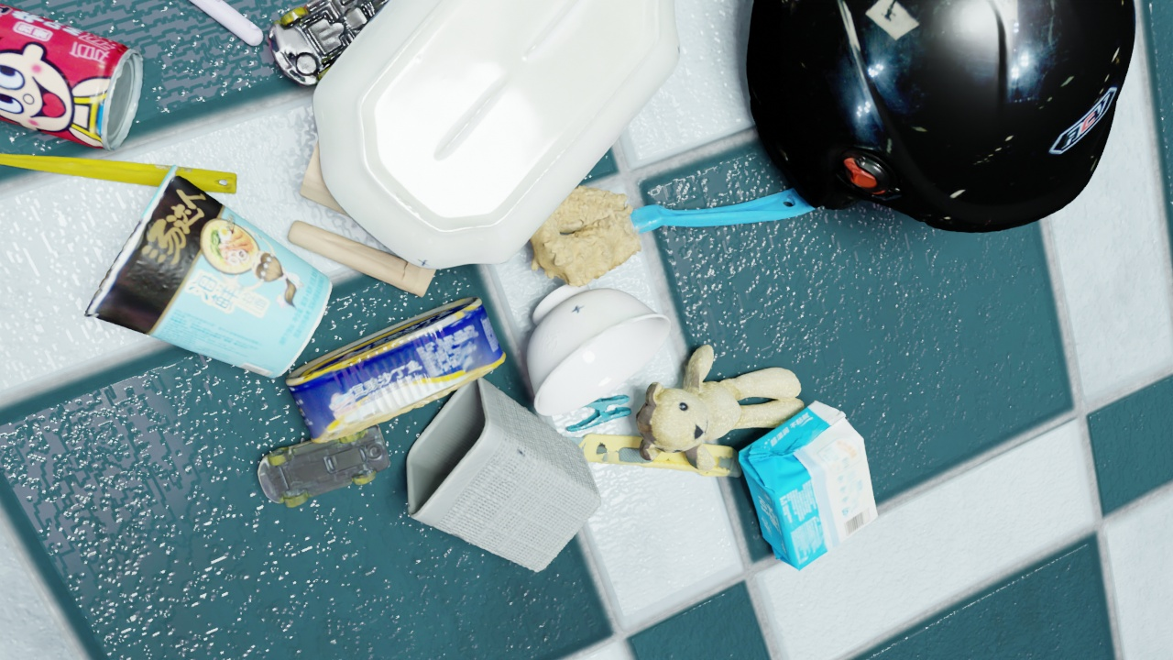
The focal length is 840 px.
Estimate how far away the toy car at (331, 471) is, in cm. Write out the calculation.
Edges: (260, 486), (386, 445)
Real span ~ 9.6 cm
Span in the image = sqrt((386 - 260)**2 + (486 - 445)**2) = 133 px
Distance = focal length * real span / span in the image = 840 * 9.6 / 133 = 60.6 cm
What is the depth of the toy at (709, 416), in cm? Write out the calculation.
Edges: (643, 458), (782, 368)
Real span ~ 13.4 cm
Span in the image = sqrt((782 - 643)**2 + (458 - 368)**2) = 166 px
Distance = focal length * real span / span in the image = 840 * 13.4 / 166 = 67.8 cm
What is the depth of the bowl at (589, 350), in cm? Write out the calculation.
Edges: (530, 337), (667, 337)
Real span ~ 10.2 cm
Span in the image = 667 - 530 = 137 px
Distance = focal length * real span / span in the image = 840 * 10.2 / 137 = 62.5 cm
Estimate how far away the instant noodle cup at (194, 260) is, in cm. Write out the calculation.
Edges: (128, 238), (306, 346)
Real span ~ 13.5 cm
Span in the image = sqrt((306 - 128)**2 + (346 - 238)**2) = 208 px
Distance = focal length * real span / span in the image = 840 * 13.5 / 208 = 54.5 cm
